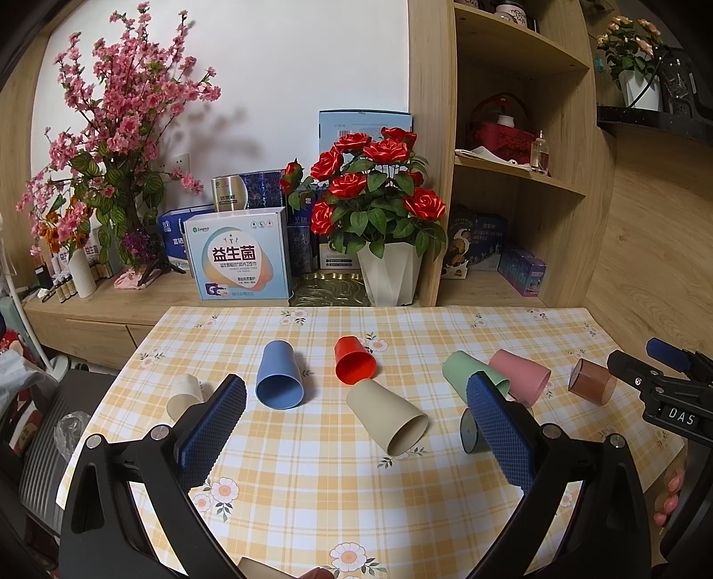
<question>If I'm looking through this camera, how far away is the spot at (244, 284) in centimeters?</question>
<answer>69 cm</answer>
<question>Find a green cup and give the pixel.</question>
<answer>(464, 368)</answer>
<question>Determine whether the spot at (305, 492) or the spot at (531, 357) is closer to the camera.</question>
<answer>The spot at (305, 492)</answer>
<question>Which is more close to camera, the beige cup @ (387, 417) or the spot at (139, 299)?</question>
<answer>The beige cup @ (387, 417)</answer>
<question>Is there a cream cup in view? Yes or no?</question>
<answer>Yes</answer>
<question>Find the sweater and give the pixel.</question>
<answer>I can't see the sweater here.</answer>
<question>Locate a checked tablecloth and estimate the distance from the camera (centimeters).</question>
<answer>(312, 463), 31 cm</answer>
